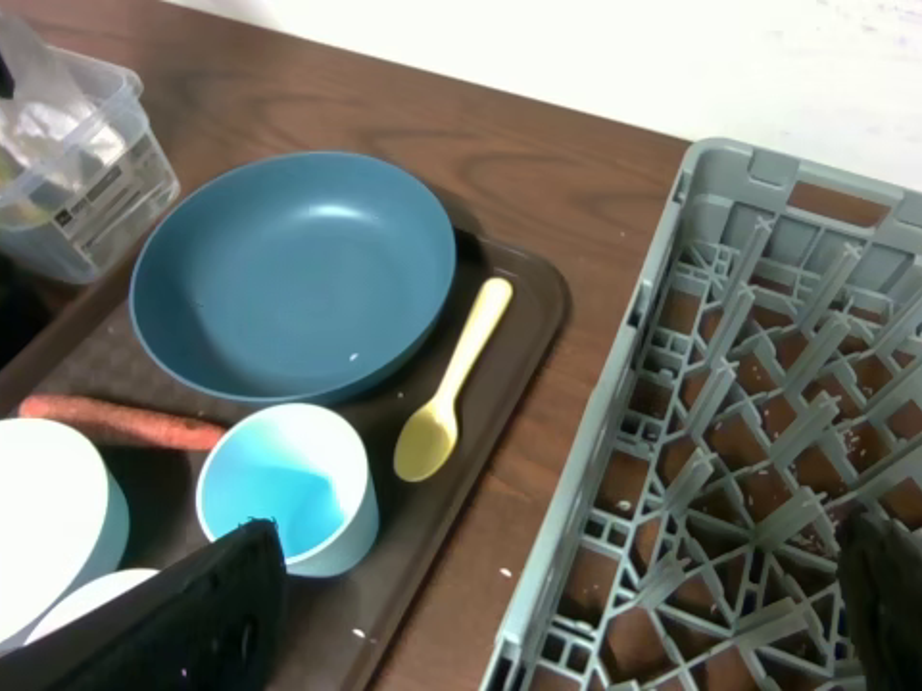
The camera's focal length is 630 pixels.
(1) How far do I need to slide sideways to line up with the brown serving tray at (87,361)? (Unit: centimeters) A rough figure will do. Leave out the unit. Use signs: + is right.
Solution: -31
(2) Lateral offset, tool tip to the carrot stick? (Unit: centimeters) A rough figure will do. Leave out the unit. Use signs: + is right.
Solution: -23
(3) Going 46 cm along the direction the fingers point: short of the carrot stick still?
Solution: No.
